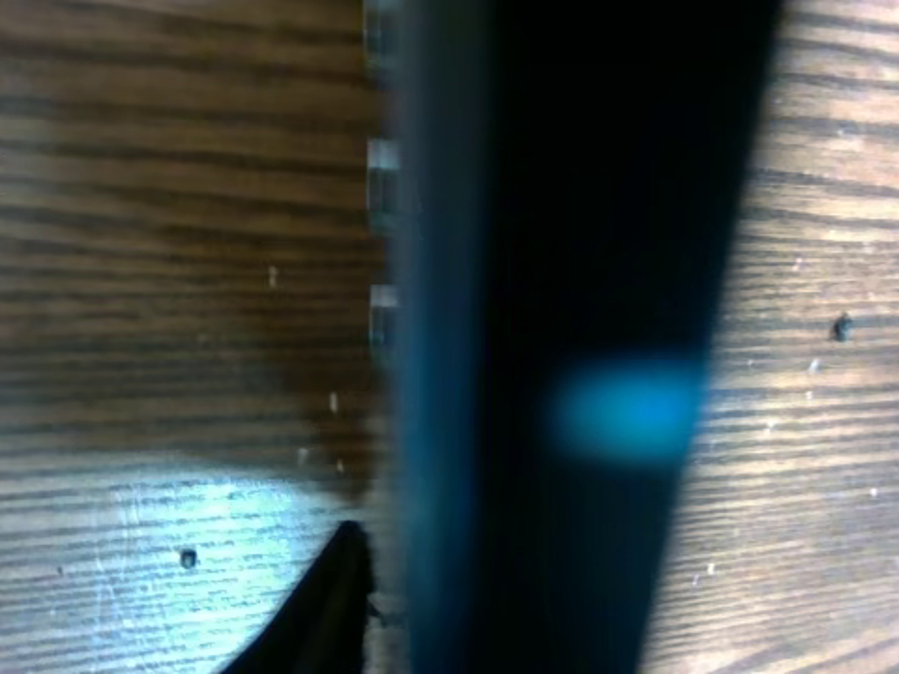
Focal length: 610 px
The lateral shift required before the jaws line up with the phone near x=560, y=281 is 25 mm to the right.
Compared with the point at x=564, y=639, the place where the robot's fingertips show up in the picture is higher.
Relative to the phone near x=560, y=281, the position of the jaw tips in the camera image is lower.
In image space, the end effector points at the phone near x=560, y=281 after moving up.
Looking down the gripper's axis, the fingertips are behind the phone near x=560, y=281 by 22 mm.
